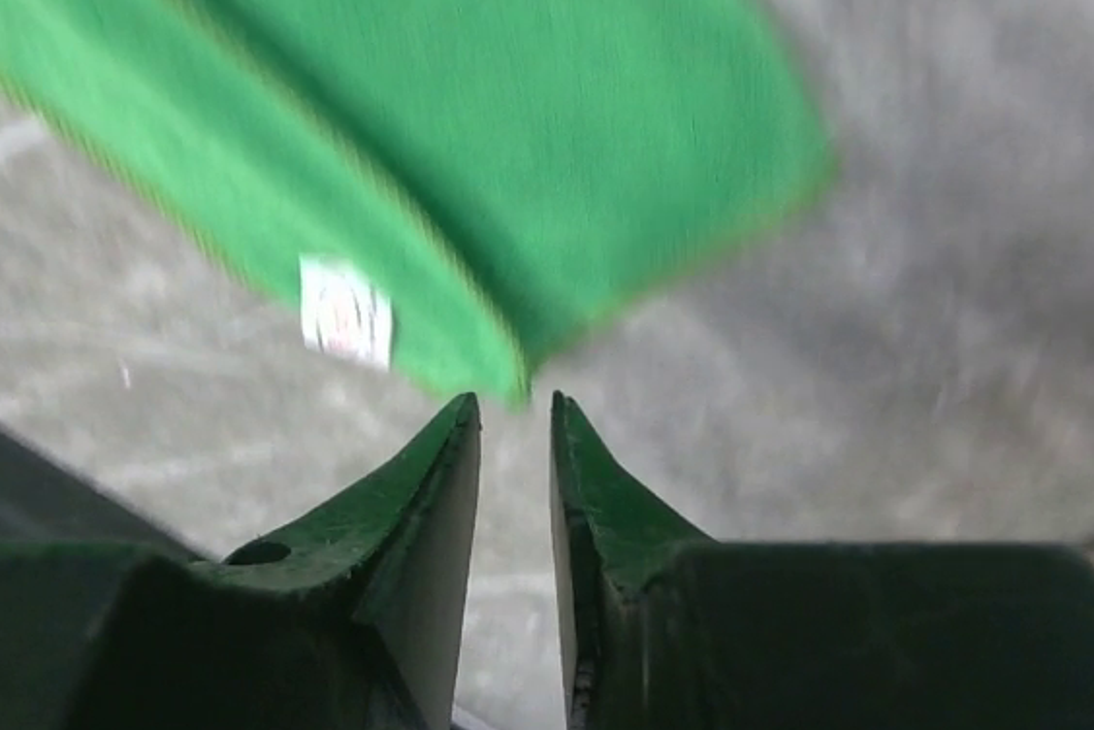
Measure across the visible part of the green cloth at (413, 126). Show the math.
True size ≈ 19.5 cm
Endpoints: (55, 126), (819, 126)
Apparent size = 819 - 55 = 764 px
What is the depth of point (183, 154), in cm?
20.2
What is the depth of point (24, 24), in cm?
18.6
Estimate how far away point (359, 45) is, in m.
0.175
